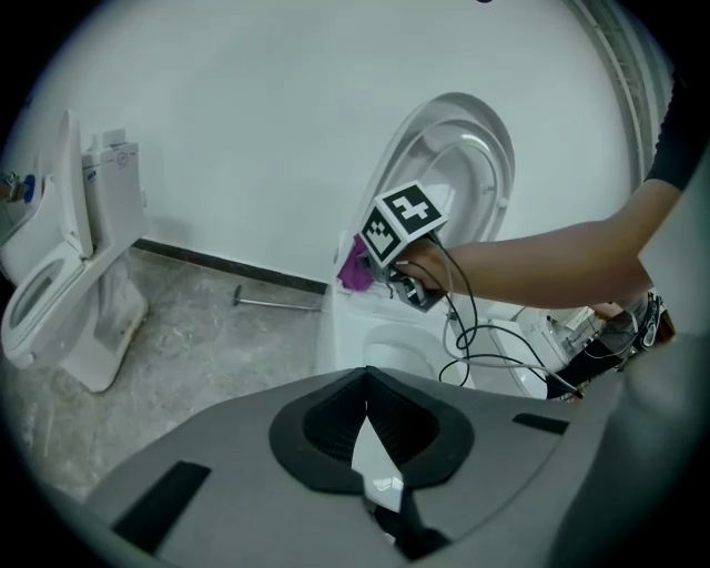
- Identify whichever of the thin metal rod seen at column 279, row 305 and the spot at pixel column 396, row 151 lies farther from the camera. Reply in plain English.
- The thin metal rod seen at column 279, row 305, I'd say.
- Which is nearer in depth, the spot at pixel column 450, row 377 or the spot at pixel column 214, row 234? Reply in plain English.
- The spot at pixel column 450, row 377, by the look of it.
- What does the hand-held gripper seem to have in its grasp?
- It seems to be holding something purple that looks like a piece of cloth.
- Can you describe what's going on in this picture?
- Someone is reaching an arm toward a white toilet with its lid raised, using a hand-held device with black-and-white marker patterns and trailing cables. Another white toilet stands to the left against a pale wall. The view is through a wide, round lens, with a large grey surface with a dark opening in the foreground.
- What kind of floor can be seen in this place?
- A grey, marbled-looking floor
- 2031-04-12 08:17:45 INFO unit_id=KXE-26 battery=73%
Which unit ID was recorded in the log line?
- The recorded unit ID was KXE-26.
